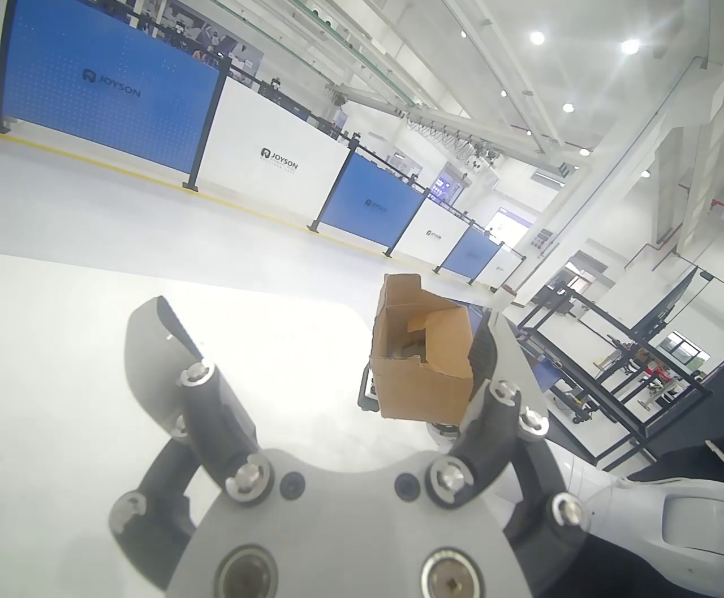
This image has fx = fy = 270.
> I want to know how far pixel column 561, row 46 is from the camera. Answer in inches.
Approximately 147.3 inches.
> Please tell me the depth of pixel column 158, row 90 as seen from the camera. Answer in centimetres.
Approximately 211.9 centimetres.
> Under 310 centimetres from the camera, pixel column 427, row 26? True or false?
False
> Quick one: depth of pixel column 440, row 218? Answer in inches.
I'd estimate 172.9 inches.
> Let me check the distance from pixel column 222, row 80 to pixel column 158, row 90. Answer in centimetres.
Around 53.9 centimetres.
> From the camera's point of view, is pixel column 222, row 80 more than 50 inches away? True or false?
True
